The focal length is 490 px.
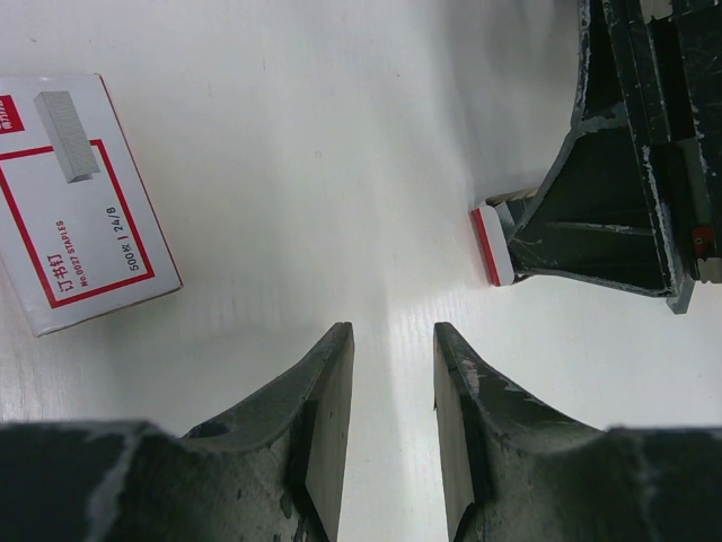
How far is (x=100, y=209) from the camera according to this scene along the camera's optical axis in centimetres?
14.4

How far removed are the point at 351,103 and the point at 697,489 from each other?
0.197 meters

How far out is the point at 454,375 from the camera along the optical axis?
0.099m

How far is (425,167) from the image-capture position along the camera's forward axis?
0.724 ft

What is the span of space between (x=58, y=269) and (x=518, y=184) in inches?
8.05

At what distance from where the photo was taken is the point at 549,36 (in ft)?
0.921

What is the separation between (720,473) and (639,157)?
13.3cm

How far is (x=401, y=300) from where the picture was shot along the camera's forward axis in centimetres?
20.4

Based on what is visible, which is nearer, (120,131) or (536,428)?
(536,428)

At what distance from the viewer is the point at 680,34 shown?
0.377 ft

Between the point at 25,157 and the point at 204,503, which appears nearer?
the point at 204,503

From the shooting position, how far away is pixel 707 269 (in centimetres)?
14.0

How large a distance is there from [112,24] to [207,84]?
32 millimetres

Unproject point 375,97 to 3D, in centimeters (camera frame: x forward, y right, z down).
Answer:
(21.2, 0.6, -7.5)

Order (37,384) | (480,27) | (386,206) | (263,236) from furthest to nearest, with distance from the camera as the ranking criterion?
(480,27) → (386,206) → (263,236) → (37,384)

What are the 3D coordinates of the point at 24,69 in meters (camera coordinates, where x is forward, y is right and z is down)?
(0.150, -0.098, -0.059)

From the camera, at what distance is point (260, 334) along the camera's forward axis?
17.4 cm

